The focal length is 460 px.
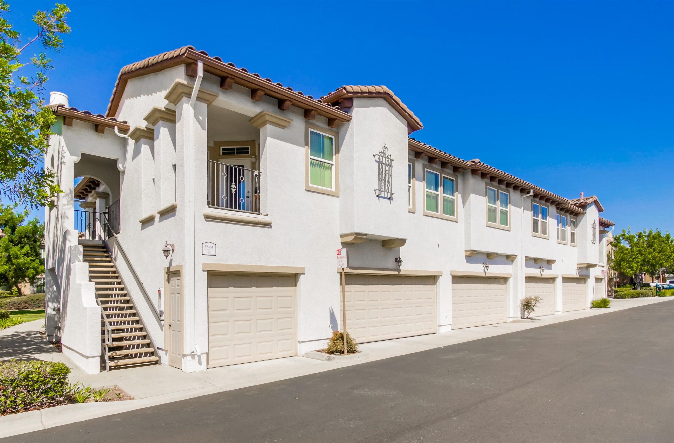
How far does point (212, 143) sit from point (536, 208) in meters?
16.6

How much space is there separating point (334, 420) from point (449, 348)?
7.15 meters

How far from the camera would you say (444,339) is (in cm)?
1462

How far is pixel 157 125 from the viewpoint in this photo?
1124 cm

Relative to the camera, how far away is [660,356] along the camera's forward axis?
10.9m

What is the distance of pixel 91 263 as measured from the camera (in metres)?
13.5

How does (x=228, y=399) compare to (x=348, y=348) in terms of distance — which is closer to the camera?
(x=228, y=399)

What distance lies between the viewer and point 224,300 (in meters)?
10.2

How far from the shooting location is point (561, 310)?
24812 millimetres

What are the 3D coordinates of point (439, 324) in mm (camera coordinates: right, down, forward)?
(3578, 3608, 16000)

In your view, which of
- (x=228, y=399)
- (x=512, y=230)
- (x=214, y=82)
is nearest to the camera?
(x=228, y=399)

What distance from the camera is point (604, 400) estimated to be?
23.3 feet

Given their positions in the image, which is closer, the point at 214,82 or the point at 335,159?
the point at 214,82

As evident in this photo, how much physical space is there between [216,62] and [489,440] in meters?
8.70

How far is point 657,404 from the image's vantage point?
6875mm

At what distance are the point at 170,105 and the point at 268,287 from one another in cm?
486

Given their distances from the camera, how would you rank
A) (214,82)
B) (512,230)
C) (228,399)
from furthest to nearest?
(512,230)
(214,82)
(228,399)

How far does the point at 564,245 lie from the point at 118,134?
2296 centimetres

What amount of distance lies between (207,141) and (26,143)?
3983 mm

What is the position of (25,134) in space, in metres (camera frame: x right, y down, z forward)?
(-6.95, -1.94, 10.22)

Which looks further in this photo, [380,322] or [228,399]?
[380,322]

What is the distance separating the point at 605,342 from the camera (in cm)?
1348

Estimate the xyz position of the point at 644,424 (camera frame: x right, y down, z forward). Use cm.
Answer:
(398, 263, 595)
